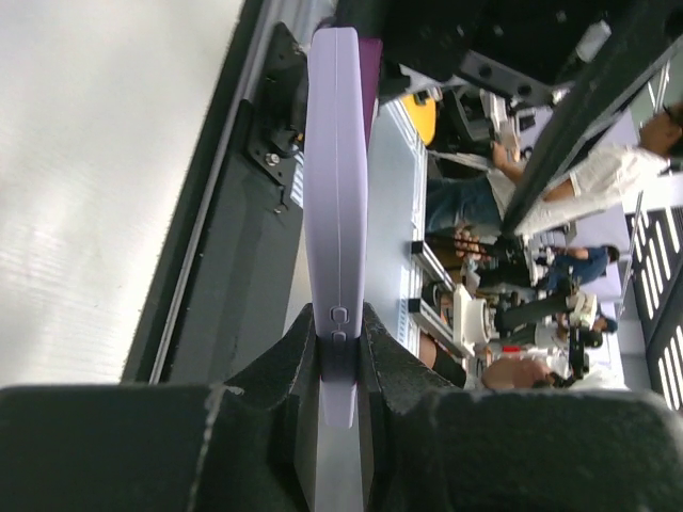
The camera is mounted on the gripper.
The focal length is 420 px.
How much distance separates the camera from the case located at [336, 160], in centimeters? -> 8.1 centimeters.
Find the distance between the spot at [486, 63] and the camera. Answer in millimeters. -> 194 millimeters.
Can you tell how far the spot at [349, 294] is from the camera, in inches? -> 3.7 inches.
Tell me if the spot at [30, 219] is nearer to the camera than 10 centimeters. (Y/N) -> N.
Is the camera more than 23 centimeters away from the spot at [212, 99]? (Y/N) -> Y.
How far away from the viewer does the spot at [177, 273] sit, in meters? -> 0.343 meters.
